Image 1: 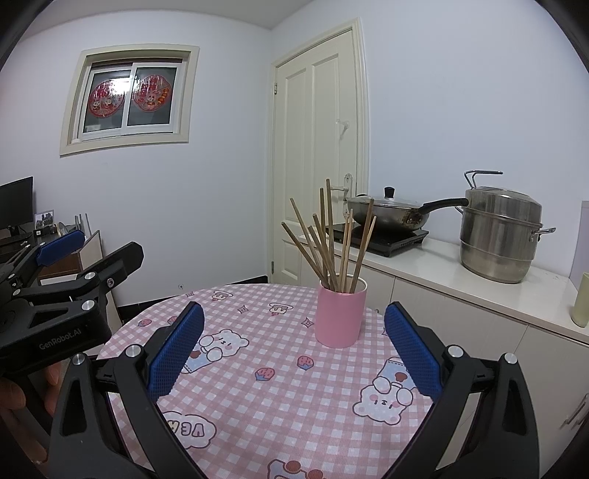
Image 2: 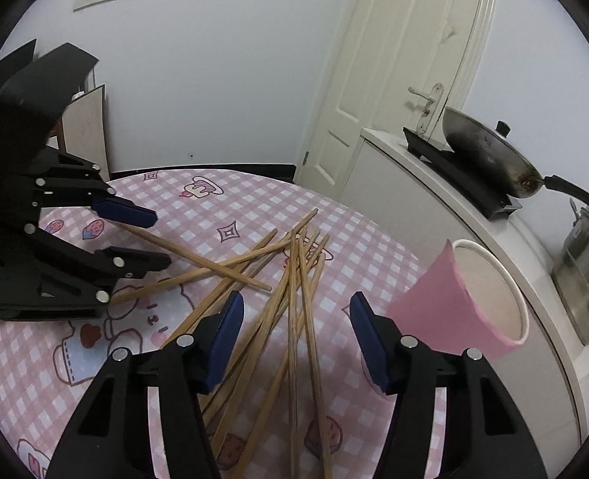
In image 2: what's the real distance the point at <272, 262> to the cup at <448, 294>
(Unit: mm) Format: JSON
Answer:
{"answer_mm": 156}
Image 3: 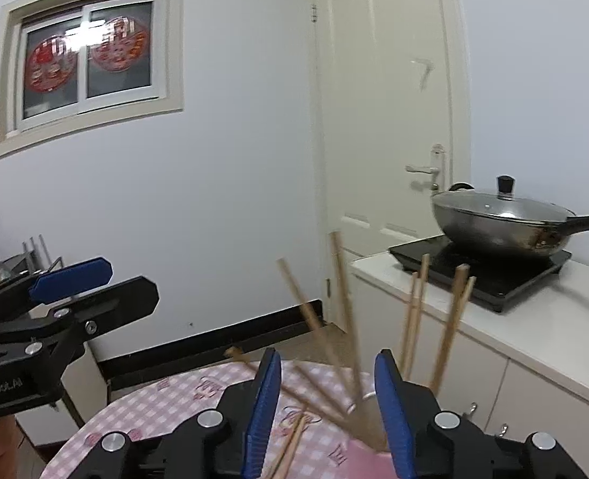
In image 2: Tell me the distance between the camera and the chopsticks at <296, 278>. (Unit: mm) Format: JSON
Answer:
{"answer_mm": 210}
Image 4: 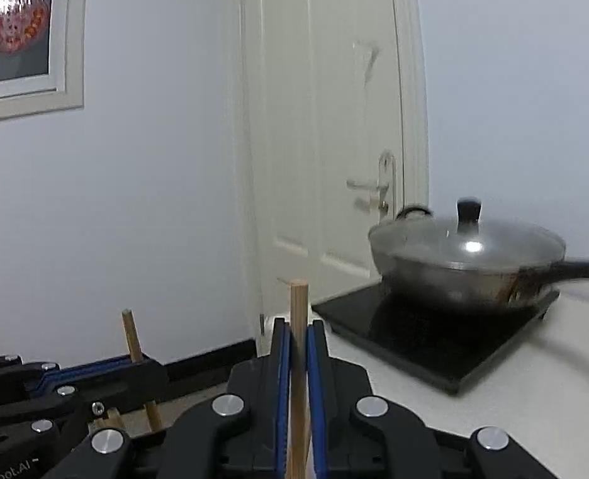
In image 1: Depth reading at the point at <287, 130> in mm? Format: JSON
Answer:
{"answer_mm": 1585}
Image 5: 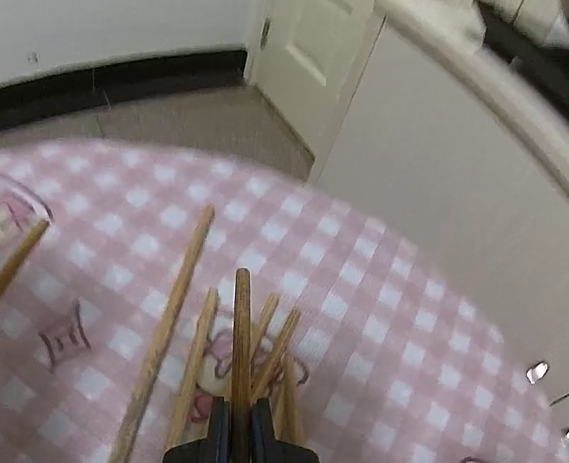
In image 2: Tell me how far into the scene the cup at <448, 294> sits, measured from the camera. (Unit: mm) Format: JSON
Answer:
{"answer_mm": 98}
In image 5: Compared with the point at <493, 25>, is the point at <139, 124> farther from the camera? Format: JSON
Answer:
{"answer": true}
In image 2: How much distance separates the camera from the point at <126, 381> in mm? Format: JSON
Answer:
{"answer_mm": 48}
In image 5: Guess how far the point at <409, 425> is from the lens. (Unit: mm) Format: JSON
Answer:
{"answer_mm": 185}
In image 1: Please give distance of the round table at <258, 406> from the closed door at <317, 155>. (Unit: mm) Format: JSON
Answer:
{"answer_mm": 1388}
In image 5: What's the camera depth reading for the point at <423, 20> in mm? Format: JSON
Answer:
{"answer_mm": 372}
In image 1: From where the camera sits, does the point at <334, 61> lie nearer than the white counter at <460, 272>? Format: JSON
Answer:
{"answer": false}
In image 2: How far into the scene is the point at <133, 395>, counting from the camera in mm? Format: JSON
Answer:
{"answer_mm": 48}
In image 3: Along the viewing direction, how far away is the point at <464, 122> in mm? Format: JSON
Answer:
{"answer_mm": 875}
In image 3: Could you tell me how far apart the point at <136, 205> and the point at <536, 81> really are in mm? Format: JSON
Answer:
{"answer_mm": 1639}
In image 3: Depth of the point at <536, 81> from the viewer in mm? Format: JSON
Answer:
{"answer_mm": 621}
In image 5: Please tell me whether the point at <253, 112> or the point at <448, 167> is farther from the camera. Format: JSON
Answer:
{"answer": "point at <253, 112>"}
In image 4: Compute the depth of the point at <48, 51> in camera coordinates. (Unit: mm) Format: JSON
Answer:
{"answer_mm": 1237}
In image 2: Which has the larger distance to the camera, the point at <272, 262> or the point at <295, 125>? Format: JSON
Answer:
{"answer": "point at <295, 125>"}
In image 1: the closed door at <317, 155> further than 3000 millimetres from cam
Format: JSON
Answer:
{"answer": false}
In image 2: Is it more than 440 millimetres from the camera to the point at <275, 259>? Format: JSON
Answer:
{"answer": false}
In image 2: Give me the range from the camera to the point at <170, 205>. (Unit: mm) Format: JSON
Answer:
{"answer_mm": 238}
